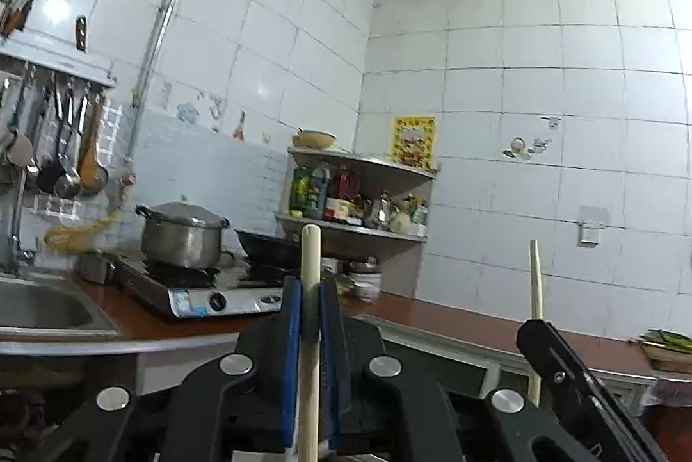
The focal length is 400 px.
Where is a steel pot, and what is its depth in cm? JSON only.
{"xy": [181, 233], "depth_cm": 105.3}
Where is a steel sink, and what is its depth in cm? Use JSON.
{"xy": [2, 304], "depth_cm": 69.6}
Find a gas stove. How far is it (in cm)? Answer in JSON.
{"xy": [213, 294], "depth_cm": 99.6}
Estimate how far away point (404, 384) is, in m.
0.070
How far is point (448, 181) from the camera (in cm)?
190.5
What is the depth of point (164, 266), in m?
1.066
